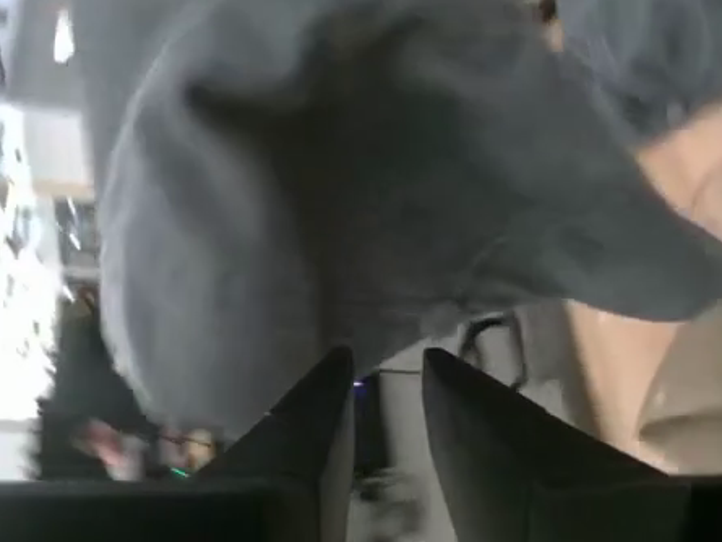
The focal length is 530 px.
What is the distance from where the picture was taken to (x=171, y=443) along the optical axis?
2828mm

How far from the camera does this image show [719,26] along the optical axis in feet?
1.279

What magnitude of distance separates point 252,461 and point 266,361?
0.065 meters

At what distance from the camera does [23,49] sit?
3.954 meters

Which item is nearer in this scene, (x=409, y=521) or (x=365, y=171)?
(x=365, y=171)

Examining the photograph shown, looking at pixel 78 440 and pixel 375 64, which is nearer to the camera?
pixel 375 64

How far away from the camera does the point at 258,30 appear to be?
0.114 metres

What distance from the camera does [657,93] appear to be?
0.453 metres

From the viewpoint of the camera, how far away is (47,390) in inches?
94.04

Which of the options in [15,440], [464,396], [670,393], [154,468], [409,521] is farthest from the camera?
[15,440]

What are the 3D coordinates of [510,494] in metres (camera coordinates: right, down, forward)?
(0.018, 0.027, 0.064)

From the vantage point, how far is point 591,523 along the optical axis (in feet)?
0.158

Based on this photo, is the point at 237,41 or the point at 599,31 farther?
the point at 599,31

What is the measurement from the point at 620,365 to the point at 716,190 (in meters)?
0.171

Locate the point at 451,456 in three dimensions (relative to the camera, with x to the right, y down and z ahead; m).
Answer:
(0.015, 0.030, 0.086)

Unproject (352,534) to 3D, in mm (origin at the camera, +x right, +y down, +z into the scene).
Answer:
(-47, 1413, 2801)

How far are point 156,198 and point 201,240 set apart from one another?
0.014m

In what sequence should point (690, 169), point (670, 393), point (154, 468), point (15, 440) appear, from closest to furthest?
point (670, 393)
point (690, 169)
point (154, 468)
point (15, 440)

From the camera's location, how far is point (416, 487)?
2.306 metres

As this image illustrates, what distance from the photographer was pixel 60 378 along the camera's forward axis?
2425 mm

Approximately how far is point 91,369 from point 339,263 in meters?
2.742

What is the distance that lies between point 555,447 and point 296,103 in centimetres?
9.1

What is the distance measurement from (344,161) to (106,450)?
298.4cm
